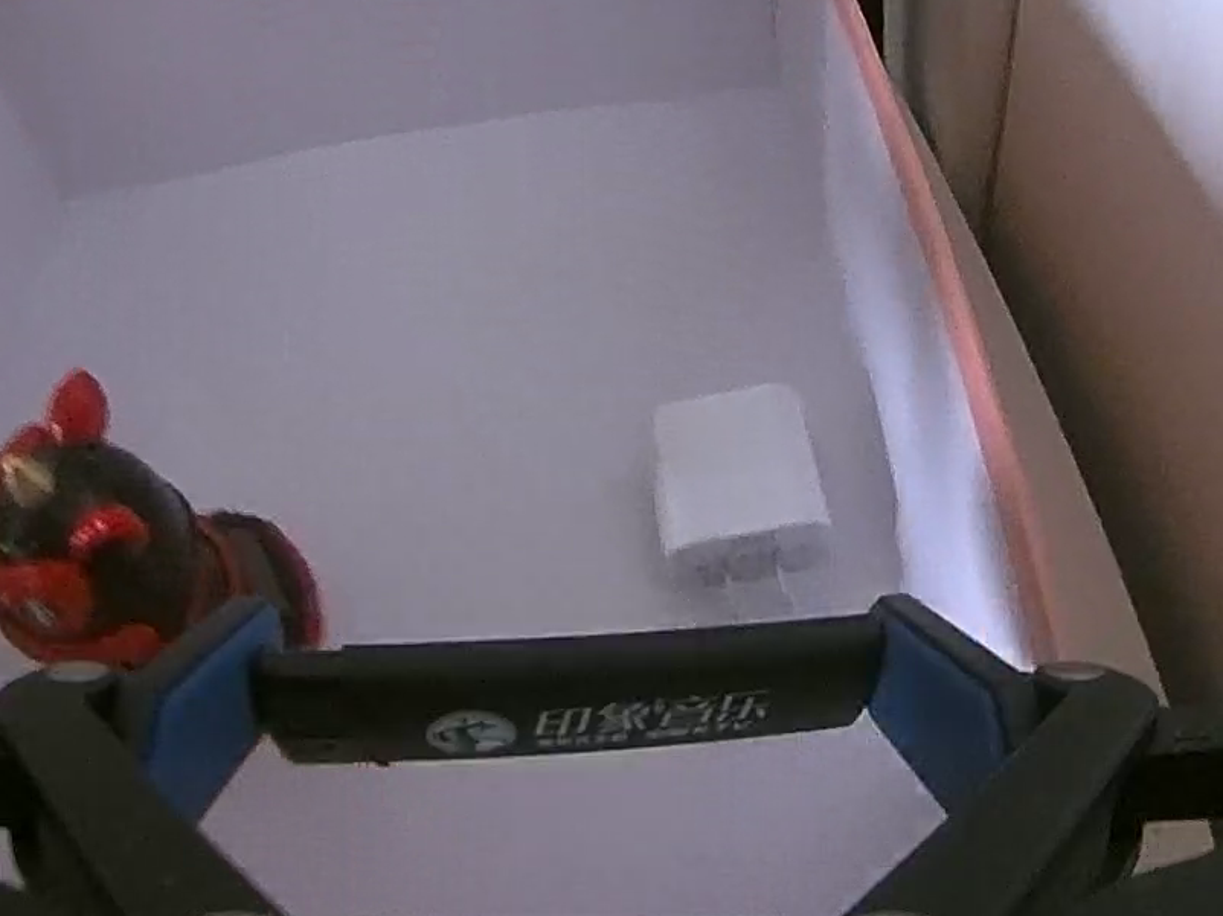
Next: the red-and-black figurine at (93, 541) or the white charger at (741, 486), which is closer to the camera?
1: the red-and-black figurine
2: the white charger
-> 1
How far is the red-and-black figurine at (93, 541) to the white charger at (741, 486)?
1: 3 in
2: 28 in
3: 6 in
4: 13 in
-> 3
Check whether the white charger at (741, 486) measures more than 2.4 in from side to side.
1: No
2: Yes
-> 1
